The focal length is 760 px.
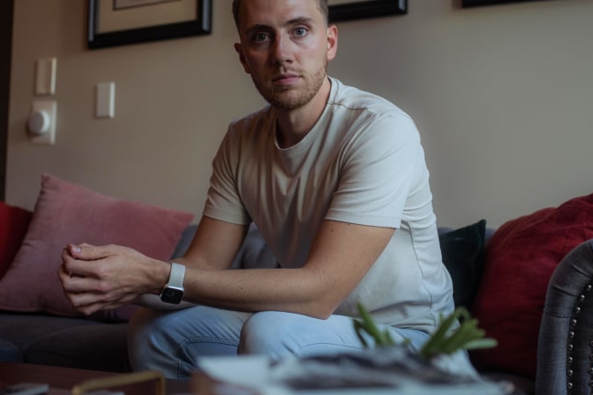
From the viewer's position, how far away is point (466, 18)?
2.20 metres

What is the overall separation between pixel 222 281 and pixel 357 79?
113 centimetres

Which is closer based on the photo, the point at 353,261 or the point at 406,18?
the point at 353,261

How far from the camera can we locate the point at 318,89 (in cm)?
167

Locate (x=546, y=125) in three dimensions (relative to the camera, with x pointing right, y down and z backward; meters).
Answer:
(0.69, -0.20, -2.09)

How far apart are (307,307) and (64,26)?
2.11 m

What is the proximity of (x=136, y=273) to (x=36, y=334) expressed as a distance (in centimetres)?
82

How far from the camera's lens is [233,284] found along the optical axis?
1.42 meters

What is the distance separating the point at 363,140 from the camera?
1532 millimetres

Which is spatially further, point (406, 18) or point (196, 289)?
point (406, 18)

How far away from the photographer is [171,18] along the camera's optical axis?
2750 mm

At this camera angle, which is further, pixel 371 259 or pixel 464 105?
pixel 464 105

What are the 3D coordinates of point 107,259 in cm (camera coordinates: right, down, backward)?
(-35, 11, -141)

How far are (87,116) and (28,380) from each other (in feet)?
6.05

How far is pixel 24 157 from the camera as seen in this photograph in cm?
311

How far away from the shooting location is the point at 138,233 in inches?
94.9

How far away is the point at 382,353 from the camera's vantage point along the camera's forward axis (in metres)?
0.72

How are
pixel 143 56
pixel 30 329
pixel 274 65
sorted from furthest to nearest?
1. pixel 143 56
2. pixel 30 329
3. pixel 274 65

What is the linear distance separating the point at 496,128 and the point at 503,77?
0.48 feet

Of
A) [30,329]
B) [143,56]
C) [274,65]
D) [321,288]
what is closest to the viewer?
[321,288]

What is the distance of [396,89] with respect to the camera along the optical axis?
7.53ft

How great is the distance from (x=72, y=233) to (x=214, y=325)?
1.00 m

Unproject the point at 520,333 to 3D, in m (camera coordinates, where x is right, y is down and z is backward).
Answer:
(0.47, 0.29, -1.61)
